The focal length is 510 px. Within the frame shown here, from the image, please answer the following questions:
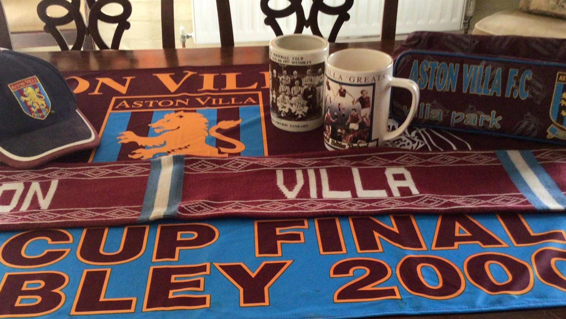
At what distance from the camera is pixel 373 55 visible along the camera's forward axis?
2.46ft

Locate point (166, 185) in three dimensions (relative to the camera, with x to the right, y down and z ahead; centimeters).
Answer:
(-15, 3, 66)

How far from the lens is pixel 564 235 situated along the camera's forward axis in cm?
58

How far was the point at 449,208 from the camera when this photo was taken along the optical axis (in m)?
0.61

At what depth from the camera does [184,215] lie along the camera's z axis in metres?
0.60

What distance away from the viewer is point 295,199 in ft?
2.07

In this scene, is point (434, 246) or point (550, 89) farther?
point (550, 89)

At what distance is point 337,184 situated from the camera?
0.66 meters

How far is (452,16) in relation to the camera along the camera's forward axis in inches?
92.9

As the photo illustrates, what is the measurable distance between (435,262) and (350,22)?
6.20 ft

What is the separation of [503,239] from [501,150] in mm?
198

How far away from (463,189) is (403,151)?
11 centimetres

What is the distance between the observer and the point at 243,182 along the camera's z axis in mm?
666

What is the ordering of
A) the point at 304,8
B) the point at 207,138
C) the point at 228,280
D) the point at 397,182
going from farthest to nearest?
the point at 304,8 > the point at 207,138 > the point at 397,182 > the point at 228,280

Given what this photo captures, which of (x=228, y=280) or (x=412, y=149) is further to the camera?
(x=412, y=149)

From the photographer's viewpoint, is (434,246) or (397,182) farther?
(397,182)

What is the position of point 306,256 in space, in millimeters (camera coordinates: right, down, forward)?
(25, 104, 542)

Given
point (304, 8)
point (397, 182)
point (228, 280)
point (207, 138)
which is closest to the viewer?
point (228, 280)

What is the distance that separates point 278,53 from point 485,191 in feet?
1.12

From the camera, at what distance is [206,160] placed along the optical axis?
707 mm

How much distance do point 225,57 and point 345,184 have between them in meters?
0.54

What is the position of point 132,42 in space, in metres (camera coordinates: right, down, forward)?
(-0.69, -0.54, 2.33)

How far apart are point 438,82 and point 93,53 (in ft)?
2.47
